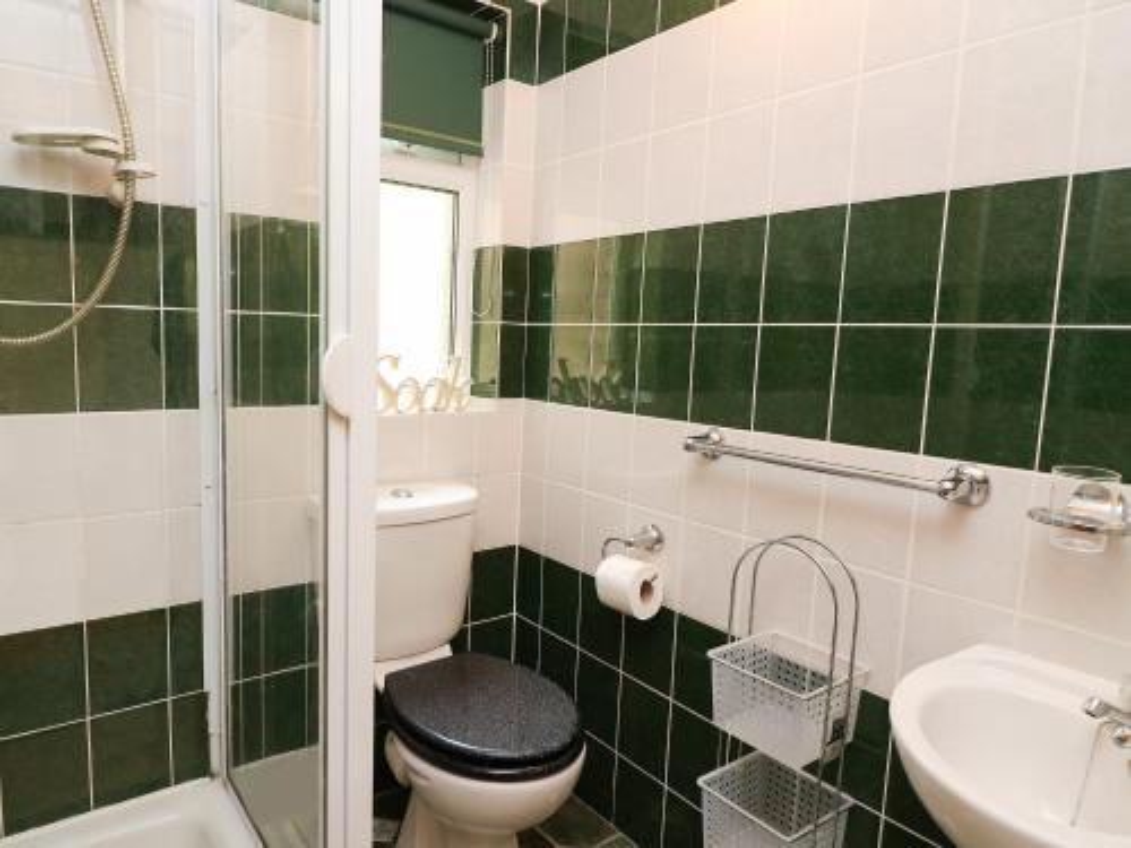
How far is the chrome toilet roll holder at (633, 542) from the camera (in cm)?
169.6
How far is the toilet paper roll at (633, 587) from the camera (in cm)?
163.5
